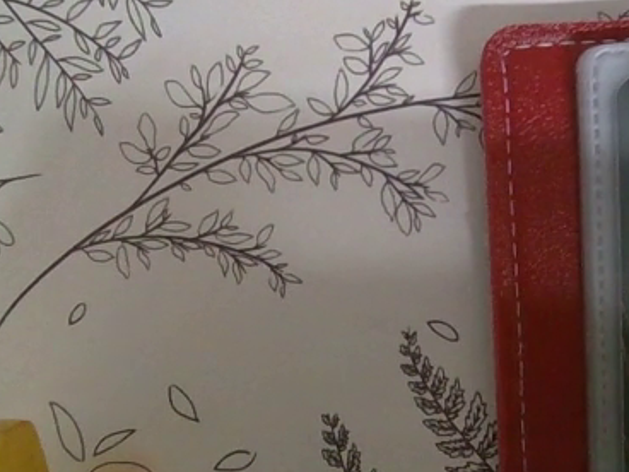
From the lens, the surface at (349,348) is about 10.5 cm away.
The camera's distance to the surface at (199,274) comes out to 10.7 cm.
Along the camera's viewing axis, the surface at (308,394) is 10.6 cm out.
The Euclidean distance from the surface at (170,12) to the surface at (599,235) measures 7.3 cm.
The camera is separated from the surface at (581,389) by 9.3 cm.
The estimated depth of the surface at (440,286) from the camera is 10.2 cm.
